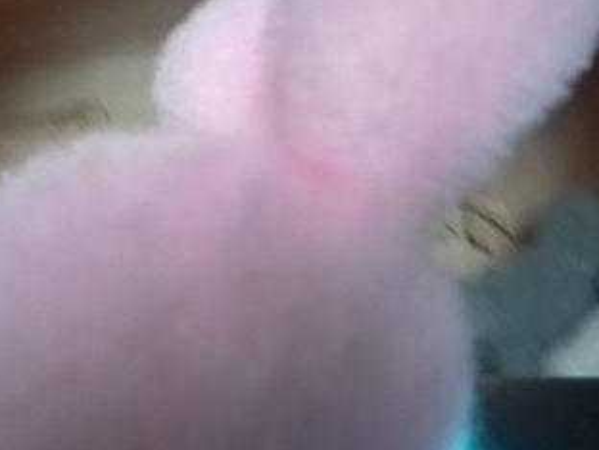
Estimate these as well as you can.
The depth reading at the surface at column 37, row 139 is 19.2 centimetres.
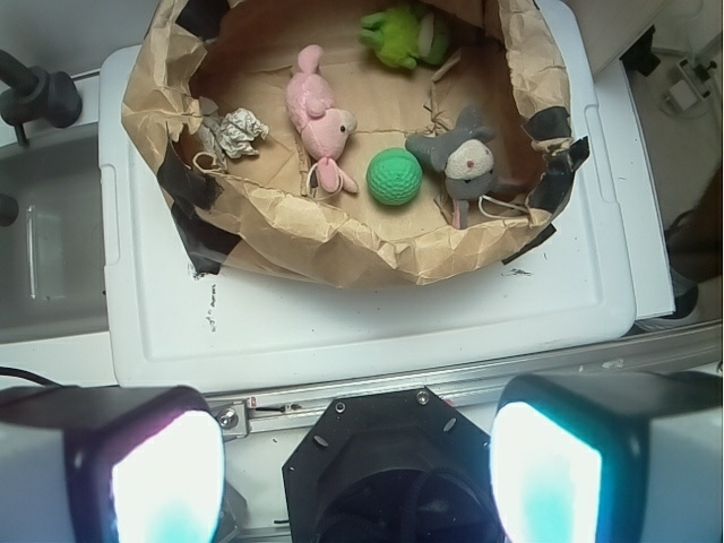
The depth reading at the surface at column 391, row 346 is 28.8 centimetres.
